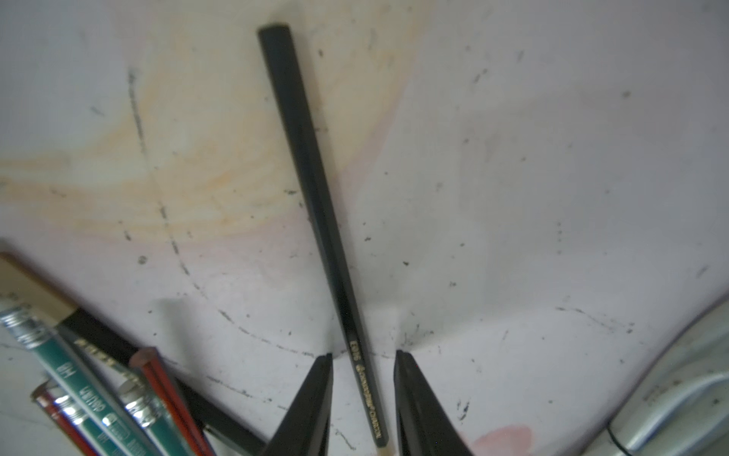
In gripper coordinates, the vertical delta from the gripper's pointing axis to the black pencil at pixel (274, 35) is 0.10 m up.
The left/right displacement of the black pencil at pixel (274, 35) relative to the tool tip is 0.02 m to the left.
Measured from the camera, the black pencil at pixel (274, 35) is 0.06 m away.
